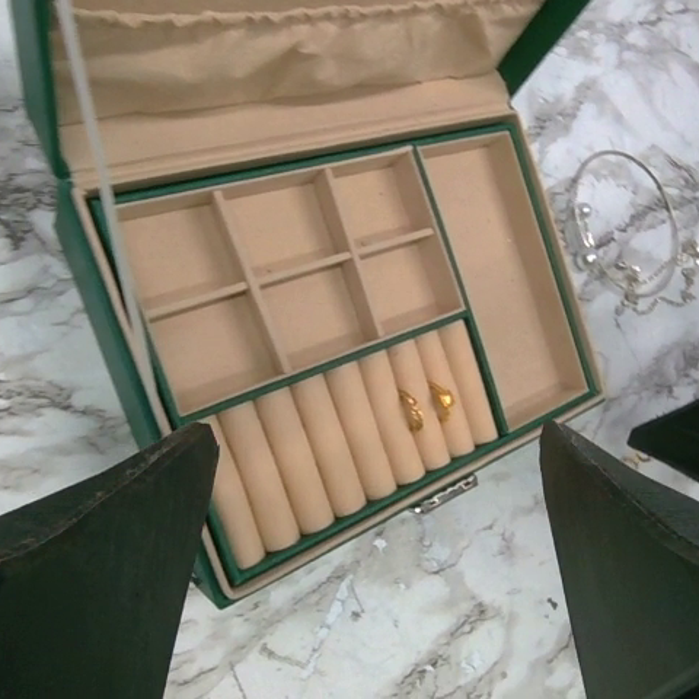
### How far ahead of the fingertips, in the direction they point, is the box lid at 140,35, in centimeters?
~12.4 centimeters

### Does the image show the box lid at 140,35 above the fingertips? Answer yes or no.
yes

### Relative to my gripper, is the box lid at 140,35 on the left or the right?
left

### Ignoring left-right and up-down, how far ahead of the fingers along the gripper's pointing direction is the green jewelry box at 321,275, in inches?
~5.3 inches

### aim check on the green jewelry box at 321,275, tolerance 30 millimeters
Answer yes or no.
no

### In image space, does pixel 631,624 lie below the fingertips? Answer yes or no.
yes

